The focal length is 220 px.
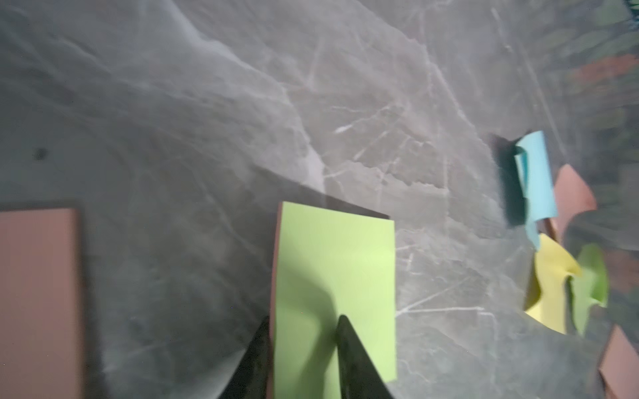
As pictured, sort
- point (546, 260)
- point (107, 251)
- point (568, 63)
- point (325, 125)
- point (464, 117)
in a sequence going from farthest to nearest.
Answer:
point (568, 63), point (546, 260), point (464, 117), point (325, 125), point (107, 251)

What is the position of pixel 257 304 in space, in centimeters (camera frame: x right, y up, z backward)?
(-2.2, -4.2, -9.6)

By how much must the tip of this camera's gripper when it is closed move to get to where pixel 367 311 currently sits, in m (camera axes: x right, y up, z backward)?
(0.030, -0.002, -0.018)

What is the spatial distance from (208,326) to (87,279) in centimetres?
4.3

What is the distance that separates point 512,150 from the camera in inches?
7.44

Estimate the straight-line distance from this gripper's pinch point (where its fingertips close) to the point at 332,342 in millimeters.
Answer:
13

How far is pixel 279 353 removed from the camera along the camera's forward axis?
0.085 meters

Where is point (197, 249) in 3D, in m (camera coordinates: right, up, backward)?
(-0.043, -0.018, -0.087)

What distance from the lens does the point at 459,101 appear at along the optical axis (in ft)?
0.516

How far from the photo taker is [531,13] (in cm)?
20.1

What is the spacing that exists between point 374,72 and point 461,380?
20.6cm

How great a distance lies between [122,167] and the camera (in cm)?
7.7

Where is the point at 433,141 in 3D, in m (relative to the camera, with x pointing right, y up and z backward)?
(0.082, 0.036, -0.146)

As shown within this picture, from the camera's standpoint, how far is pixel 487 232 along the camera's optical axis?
17.3 centimetres

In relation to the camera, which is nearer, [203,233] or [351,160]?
[203,233]

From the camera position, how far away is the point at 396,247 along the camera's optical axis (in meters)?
0.132

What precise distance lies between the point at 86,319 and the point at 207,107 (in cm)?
8.0

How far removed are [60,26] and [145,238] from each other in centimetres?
6.8

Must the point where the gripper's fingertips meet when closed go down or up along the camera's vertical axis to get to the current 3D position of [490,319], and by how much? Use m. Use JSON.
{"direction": "down", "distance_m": 0.038}

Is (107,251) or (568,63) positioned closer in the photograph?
(107,251)

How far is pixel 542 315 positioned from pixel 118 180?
337 mm

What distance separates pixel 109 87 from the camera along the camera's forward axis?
7.6cm

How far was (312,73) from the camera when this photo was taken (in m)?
0.108

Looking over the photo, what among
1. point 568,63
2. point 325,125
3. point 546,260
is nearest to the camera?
point 325,125

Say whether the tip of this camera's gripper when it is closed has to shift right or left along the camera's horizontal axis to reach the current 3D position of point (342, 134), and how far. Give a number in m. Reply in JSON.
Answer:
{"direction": "right", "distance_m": 0.017}

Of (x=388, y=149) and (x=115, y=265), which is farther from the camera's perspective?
(x=388, y=149)

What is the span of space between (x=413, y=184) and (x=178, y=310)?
13.5cm
